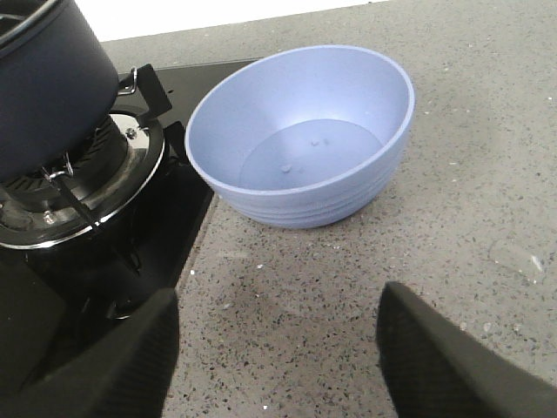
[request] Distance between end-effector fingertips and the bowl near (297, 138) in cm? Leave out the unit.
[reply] 24.5
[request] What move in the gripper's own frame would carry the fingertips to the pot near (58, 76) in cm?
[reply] left 14.9, then up 4.7, then forward 20.7
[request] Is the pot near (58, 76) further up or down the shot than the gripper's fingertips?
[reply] up
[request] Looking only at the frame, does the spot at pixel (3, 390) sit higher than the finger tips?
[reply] no
